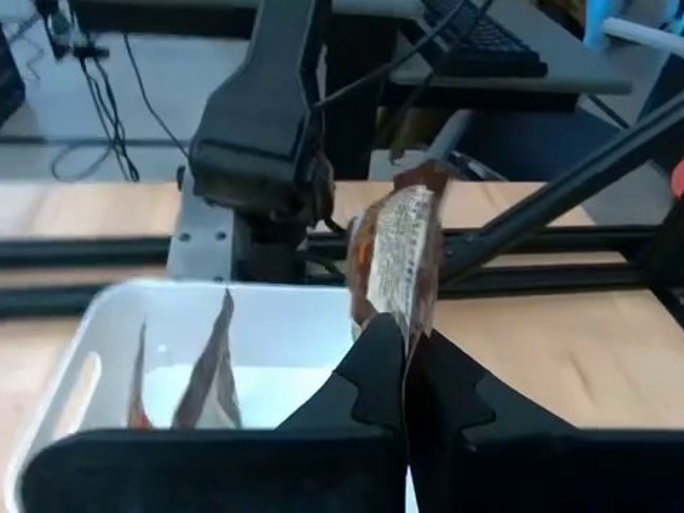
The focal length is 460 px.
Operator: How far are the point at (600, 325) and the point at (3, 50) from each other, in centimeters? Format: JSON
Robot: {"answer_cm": 259.8}
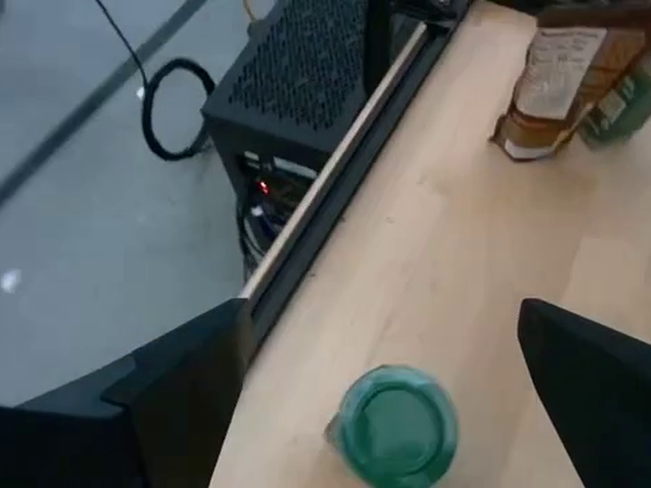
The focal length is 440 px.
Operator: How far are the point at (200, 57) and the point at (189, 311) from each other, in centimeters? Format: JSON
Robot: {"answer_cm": 92.9}
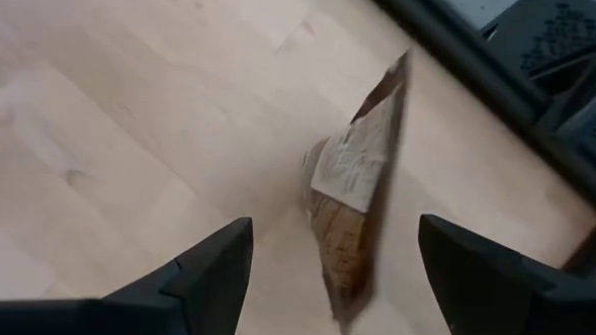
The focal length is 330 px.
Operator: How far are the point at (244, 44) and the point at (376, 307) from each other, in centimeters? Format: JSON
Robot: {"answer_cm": 17.8}
